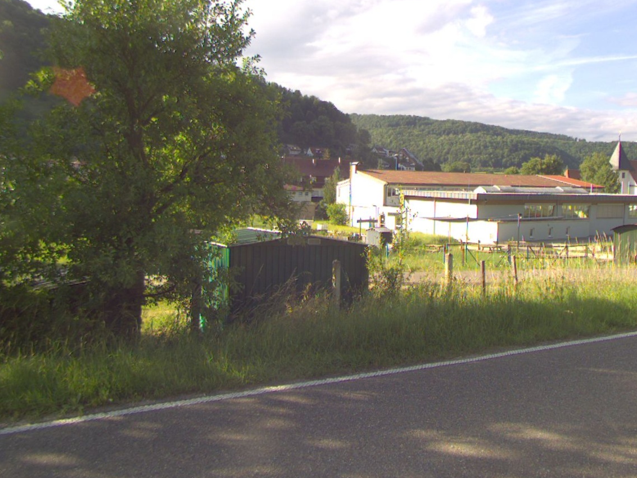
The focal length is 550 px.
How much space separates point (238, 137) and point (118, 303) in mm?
2542

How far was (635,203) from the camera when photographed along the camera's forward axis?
69492mm

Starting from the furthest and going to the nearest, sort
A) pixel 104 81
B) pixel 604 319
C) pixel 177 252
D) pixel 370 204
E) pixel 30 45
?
pixel 370 204
pixel 604 319
pixel 177 252
pixel 104 81
pixel 30 45

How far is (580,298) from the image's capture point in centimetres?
785

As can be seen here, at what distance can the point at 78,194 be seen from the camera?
5620mm

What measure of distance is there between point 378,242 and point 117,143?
476 centimetres

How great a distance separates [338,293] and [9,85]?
5.17 meters

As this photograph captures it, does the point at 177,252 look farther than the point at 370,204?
No

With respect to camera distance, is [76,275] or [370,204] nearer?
[76,275]

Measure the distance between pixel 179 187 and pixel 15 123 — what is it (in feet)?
6.91

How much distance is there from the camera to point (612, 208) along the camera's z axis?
67.6 meters

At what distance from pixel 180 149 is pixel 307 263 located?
8.85 ft

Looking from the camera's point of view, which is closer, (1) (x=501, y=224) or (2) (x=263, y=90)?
(2) (x=263, y=90)

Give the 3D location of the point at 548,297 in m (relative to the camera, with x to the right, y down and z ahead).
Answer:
(3.23, 0.78, 7.77)

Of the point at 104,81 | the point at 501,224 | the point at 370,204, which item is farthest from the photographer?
the point at 370,204

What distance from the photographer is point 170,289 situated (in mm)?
7539

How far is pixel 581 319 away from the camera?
23.8ft

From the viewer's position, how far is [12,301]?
6.37 metres

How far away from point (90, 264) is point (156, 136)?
1.97 metres

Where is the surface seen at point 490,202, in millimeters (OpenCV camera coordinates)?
(18337, -3738, 58501)

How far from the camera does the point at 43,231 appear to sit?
17.9 feet

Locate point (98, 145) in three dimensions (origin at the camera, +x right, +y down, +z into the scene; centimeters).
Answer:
(-274, -111, 688)

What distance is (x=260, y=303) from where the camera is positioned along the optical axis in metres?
8.74
